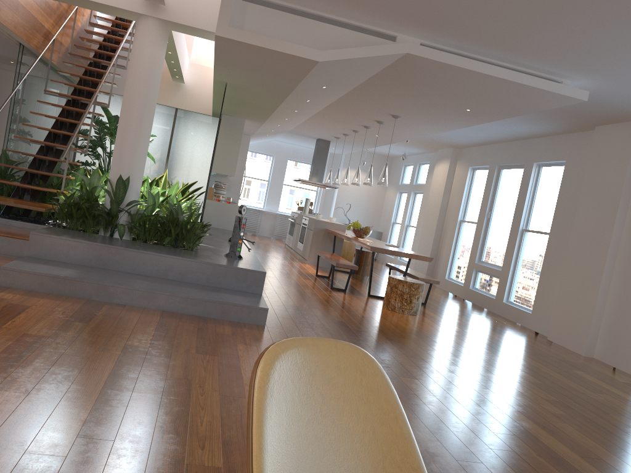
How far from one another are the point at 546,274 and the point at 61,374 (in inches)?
250

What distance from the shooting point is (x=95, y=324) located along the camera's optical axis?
12.1 feet

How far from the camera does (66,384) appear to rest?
264 cm

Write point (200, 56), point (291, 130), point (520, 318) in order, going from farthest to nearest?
point (291, 130) > point (200, 56) > point (520, 318)

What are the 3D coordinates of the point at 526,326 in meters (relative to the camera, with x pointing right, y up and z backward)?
(2.92, -1.25, -7.55)

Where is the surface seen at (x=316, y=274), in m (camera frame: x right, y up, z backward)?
(0.01, -0.59, -8.51)

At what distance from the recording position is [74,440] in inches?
83.9

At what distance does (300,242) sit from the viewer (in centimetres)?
1090

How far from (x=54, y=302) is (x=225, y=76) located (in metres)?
3.09

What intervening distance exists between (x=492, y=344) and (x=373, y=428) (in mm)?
4757

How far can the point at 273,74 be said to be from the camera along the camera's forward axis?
212 inches

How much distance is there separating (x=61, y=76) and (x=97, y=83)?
109 centimetres

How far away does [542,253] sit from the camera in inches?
300

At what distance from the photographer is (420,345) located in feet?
16.6

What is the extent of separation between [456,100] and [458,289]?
4481 millimetres

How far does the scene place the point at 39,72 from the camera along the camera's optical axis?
7304 millimetres

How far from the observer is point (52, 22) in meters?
7.08

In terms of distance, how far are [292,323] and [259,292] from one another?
0.48 metres

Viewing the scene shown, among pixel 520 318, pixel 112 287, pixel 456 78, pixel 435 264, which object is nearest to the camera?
pixel 112 287

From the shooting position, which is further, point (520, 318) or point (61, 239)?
point (520, 318)

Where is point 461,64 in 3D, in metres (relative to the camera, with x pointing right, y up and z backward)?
(1.28, 1.52, -4.81)

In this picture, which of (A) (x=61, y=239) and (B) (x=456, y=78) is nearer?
(A) (x=61, y=239)

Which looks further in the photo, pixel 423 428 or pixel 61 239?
pixel 61 239
